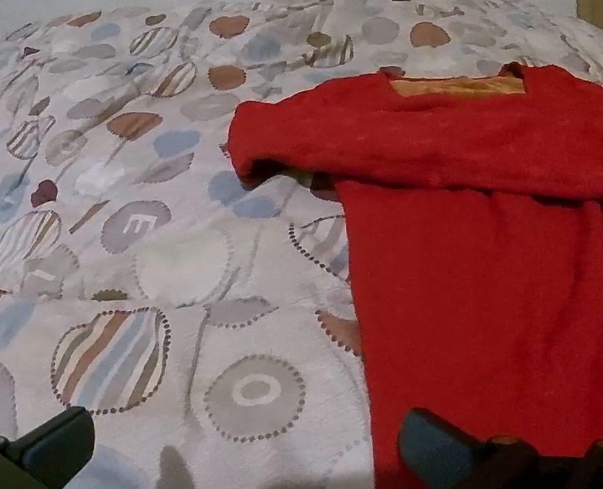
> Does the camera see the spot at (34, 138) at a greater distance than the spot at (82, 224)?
Yes.
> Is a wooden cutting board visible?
No.
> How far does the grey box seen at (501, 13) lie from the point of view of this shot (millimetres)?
Not found.
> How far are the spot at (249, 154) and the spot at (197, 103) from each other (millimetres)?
About 215 mm.
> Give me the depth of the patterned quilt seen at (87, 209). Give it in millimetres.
About 416 mm.
